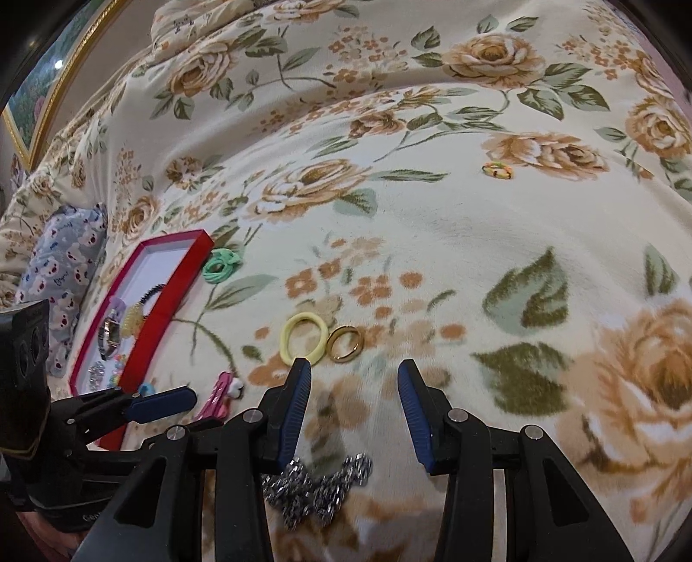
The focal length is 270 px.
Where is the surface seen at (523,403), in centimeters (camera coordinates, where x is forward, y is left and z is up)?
(9.7, -8.0, -5.0)

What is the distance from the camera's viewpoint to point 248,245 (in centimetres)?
26.1

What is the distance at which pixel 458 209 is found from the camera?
18.6cm

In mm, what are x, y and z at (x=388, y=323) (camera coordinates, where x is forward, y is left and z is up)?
(155, -22, -16)

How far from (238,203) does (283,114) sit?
0.233m

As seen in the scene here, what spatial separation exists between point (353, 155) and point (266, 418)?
303 mm

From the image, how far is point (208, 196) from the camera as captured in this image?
0.402m

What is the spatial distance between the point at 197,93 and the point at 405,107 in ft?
1.419

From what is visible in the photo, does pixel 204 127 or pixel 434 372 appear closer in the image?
pixel 434 372

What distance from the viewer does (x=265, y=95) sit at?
38.2 cm

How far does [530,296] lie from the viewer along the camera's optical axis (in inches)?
5.05

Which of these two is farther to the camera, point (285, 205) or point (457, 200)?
point (285, 205)

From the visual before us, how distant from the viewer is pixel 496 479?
82mm

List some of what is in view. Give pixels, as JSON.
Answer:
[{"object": "silver chain", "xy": [320, 484]}, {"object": "grey patterned pillow", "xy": [65, 268]}, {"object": "yellow hair tie", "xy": [286, 342]}, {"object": "small multicoloured ring", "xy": [498, 170]}, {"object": "gold ring", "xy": [345, 357]}]

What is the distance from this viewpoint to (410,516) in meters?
0.083

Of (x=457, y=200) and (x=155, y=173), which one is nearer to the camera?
(x=457, y=200)

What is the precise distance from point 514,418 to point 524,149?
10.37 inches

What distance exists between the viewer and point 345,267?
193mm
